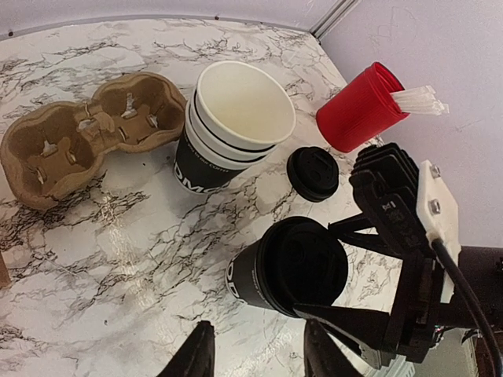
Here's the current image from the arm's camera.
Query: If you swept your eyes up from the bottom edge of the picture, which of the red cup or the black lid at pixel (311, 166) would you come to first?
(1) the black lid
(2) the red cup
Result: 1
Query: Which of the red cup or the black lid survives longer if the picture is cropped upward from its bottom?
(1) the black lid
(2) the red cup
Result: 2
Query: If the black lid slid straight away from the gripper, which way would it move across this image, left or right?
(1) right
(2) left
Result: 1
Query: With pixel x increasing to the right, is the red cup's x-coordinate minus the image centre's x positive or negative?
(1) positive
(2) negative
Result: 1
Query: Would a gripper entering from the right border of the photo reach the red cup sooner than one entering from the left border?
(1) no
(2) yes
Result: 2
